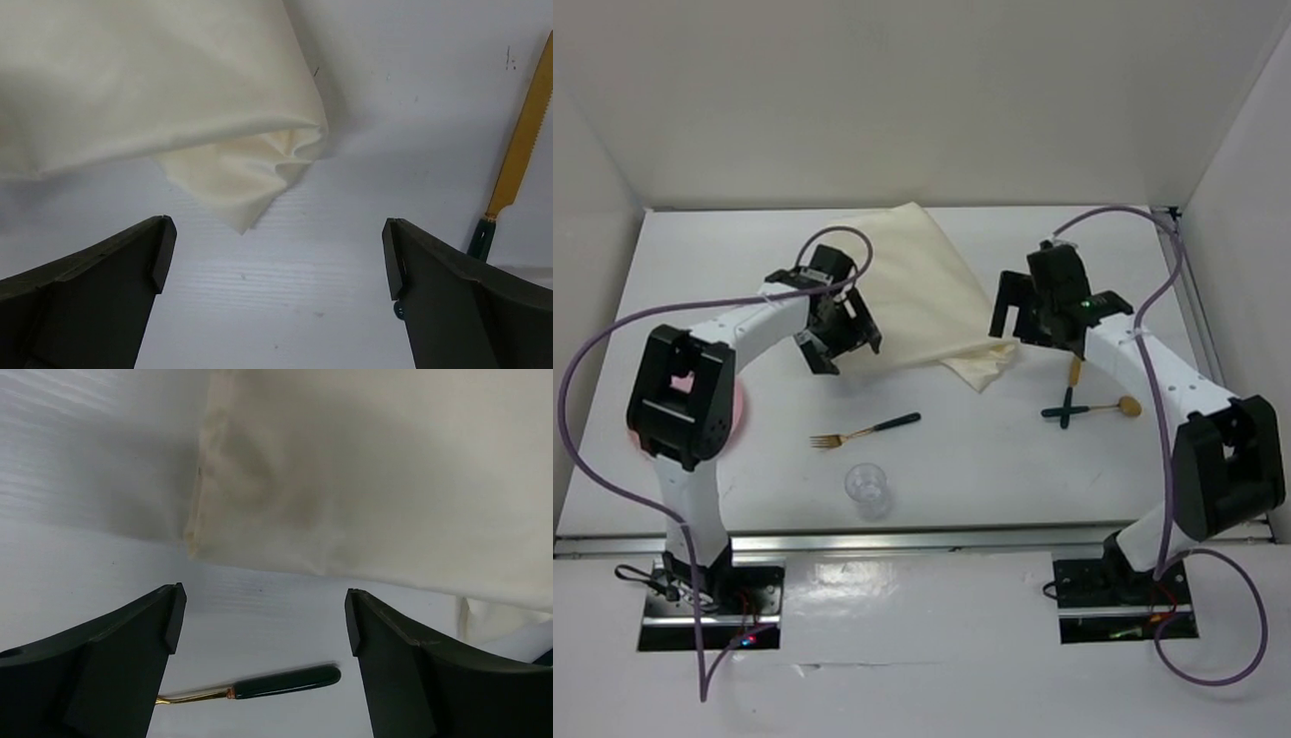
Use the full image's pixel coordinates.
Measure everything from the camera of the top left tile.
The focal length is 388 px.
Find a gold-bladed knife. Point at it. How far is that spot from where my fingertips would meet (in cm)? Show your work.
Where the fingertips would meet: at (276, 227), depth ≈ 14.9 cm
Gold-bladed knife: at (524, 131), depth ≈ 23.2 cm
Forward = object depth − fingertip depth = 23.2 − 14.9 = 8.3 cm
Right of the fingertips ≈ 14.7 cm
Down from the fingertips ≈ -4.7 cm
Straight-line distance = √(forward² + right² + down²) = √(8.3² + 14.7² + (-4.7)²) = 17.5 cm
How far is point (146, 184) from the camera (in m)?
0.293
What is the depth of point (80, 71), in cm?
28.7
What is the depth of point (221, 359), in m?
0.315
